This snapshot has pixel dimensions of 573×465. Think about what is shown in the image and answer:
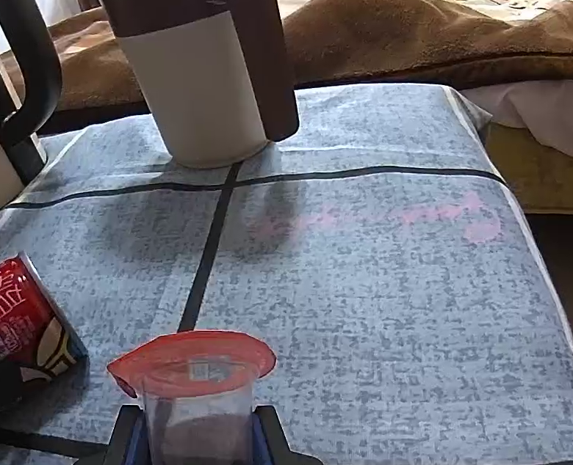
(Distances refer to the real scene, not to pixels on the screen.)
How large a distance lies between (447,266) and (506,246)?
3.4 centimetres

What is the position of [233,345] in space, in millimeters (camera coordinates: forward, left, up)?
(111, 13, -28)

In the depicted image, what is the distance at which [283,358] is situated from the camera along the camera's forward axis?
157mm

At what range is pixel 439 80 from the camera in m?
0.55

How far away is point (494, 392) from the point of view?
134mm

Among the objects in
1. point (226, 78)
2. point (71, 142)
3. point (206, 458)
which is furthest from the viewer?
point (71, 142)

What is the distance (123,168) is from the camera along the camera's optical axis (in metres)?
0.29

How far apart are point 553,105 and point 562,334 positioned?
51.2cm

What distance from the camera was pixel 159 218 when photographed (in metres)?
0.24

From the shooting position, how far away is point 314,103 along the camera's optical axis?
0.33 metres

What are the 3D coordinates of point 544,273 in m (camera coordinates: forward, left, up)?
(0.179, -0.117, -0.013)

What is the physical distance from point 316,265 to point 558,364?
109 mm

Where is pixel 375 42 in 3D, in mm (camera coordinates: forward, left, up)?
(583, -132, 264)

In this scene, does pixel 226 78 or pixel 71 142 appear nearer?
pixel 226 78

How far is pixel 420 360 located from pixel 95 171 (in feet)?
0.81

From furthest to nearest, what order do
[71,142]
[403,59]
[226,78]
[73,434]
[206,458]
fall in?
1. [403,59]
2. [71,142]
3. [226,78]
4. [73,434]
5. [206,458]

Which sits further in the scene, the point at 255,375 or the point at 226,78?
the point at 226,78

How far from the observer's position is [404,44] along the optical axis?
0.57 metres

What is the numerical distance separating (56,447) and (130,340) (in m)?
0.05

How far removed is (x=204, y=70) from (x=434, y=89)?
19.3 cm

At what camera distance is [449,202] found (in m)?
0.22

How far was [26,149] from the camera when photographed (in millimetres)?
314

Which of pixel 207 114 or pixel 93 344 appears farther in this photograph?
pixel 207 114
